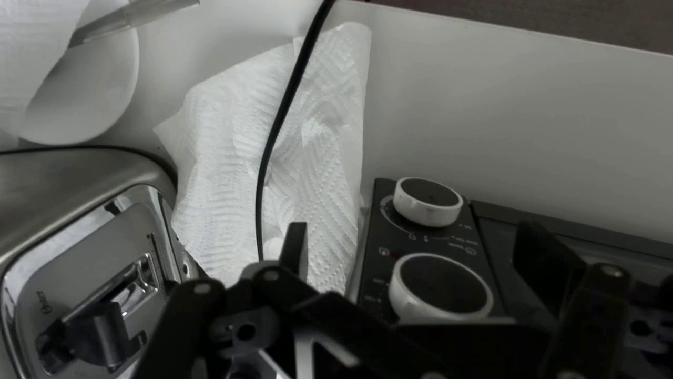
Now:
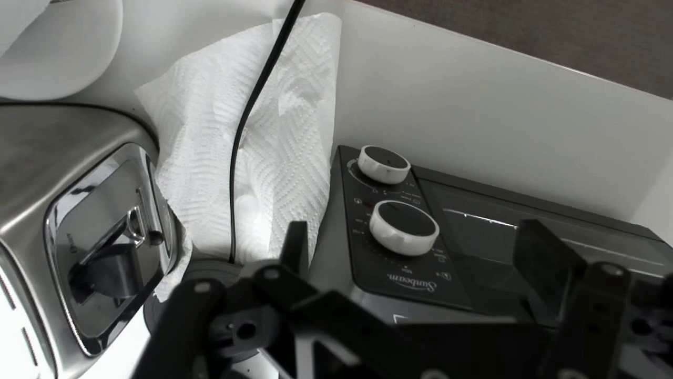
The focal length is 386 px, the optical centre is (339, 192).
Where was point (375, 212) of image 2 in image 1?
[396, 272]
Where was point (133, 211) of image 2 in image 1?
[145, 259]
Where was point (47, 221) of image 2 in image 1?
[6, 279]
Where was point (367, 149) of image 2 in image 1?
[404, 183]
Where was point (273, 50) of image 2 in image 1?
[294, 72]
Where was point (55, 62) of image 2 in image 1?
[80, 105]
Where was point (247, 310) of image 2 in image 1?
on the gripper
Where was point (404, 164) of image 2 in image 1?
[454, 200]
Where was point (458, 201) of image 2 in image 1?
hidden
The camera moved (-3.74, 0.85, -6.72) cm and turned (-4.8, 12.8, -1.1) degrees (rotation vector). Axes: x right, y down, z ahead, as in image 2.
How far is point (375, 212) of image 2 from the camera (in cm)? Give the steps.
In image 1: (396, 272)
Lens distortion: small
With the camera's turn undone = (396, 272) rotated by (4.8, -12.8, 1.1) degrees = (308, 238)
Parallax in x = 308 - 375 = -67 px
Pixels from centre = 308 - 339 = -31 px
Depth = (focal length * move right - pixels from centre * move ahead) / parallax = (386 * (-3.74) - (-31) * (-6.72)) / (-67) = (-1443.64 - 208.32) / (-67) = -1651.96 / (-67) = 24.7 cm
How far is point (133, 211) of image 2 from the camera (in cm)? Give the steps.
In image 1: (145, 259)
Lens distortion: small
With the camera's turn undone = (145, 259) rotated by (4.8, -12.8, 1.1) degrees = (23, 229)
Parallax in x = 23 - 133 = -110 px
Pixels from centre = 23 - 339 = -316 px
Depth = (focal length * move right - pixels from centre * move ahead) / parallax = (386 * (-3.74) - (-316) * (-6.72)) / (-110) = (-1443.64 - 2123.52) / (-110) = -3567.16 / (-110) = 32.4 cm
